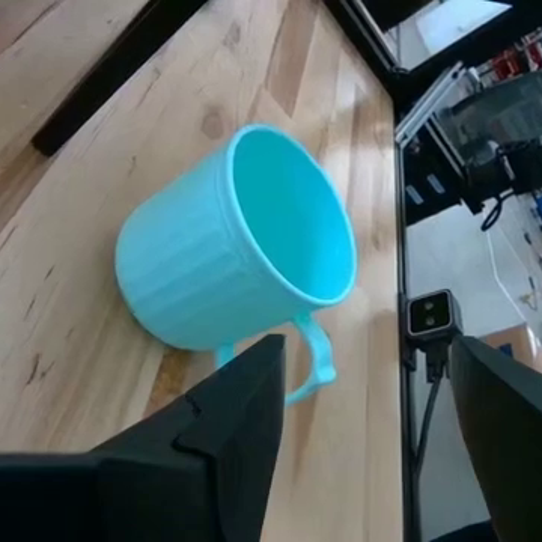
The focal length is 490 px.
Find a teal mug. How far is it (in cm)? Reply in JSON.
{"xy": [232, 240], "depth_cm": 18.7}
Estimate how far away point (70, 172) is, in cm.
24.1
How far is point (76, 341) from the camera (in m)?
0.212
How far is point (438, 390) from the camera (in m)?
0.454
